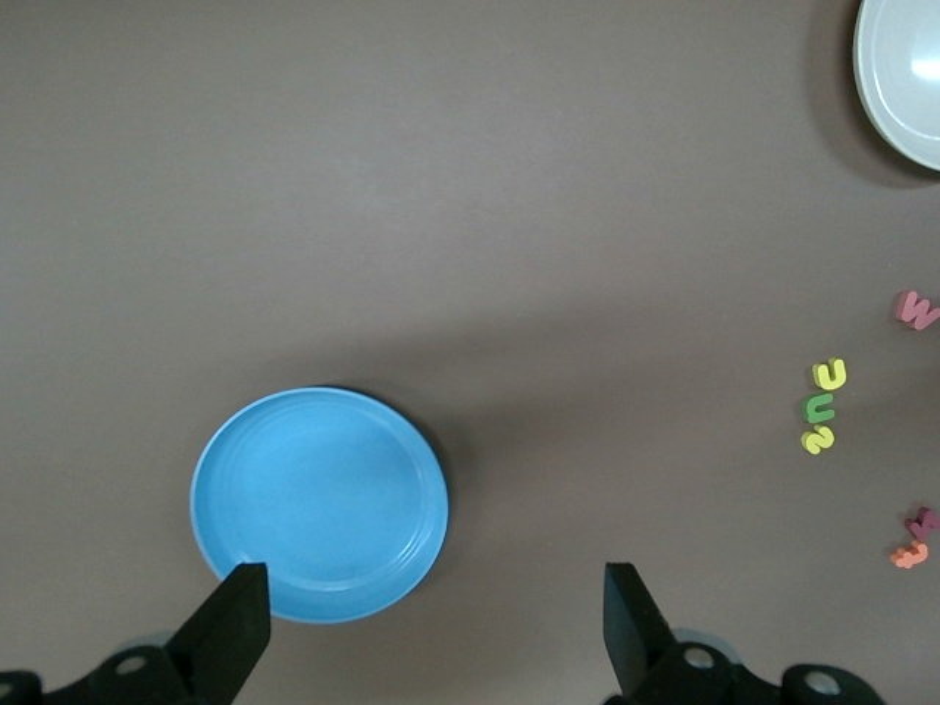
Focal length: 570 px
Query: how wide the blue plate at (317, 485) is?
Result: 197 mm
